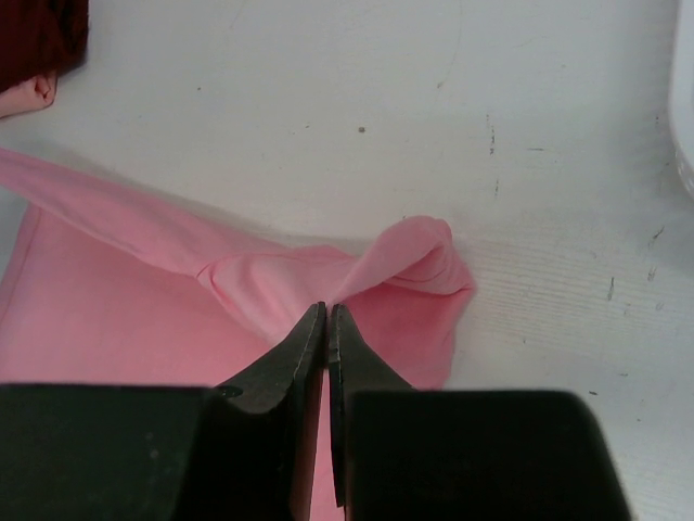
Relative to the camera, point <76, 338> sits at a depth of 18.7 inches.
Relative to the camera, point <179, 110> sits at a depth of 18.4 inches.
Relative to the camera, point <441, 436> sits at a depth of 1.3 inches.
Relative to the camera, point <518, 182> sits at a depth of 12.3 inches.
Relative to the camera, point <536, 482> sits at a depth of 1.2 inches.
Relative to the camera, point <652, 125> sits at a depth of 11.1 inches.
